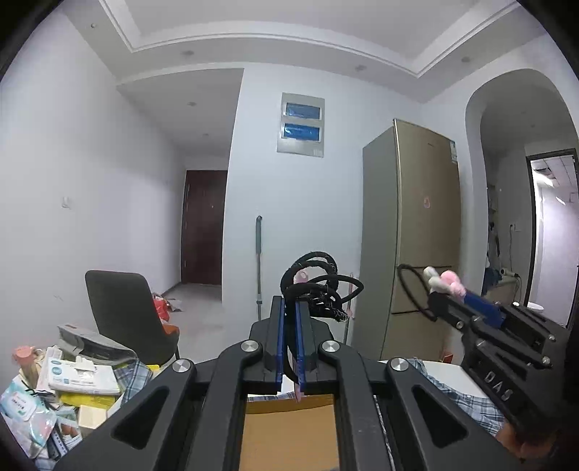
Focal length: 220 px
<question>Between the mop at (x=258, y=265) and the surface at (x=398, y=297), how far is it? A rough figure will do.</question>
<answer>From the surface at (x=398, y=297) to the mop at (x=258, y=265) it is 3 feet.</answer>
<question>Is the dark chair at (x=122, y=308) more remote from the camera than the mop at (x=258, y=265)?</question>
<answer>no</answer>
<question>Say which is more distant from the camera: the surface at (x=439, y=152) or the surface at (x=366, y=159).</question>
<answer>Seen from the camera, of the surface at (x=439, y=152) and the surface at (x=366, y=159) the further one is the surface at (x=366, y=159).</answer>
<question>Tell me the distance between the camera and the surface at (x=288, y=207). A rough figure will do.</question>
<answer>From where the picture was taken, the surface at (x=288, y=207) is about 5 feet away.</answer>
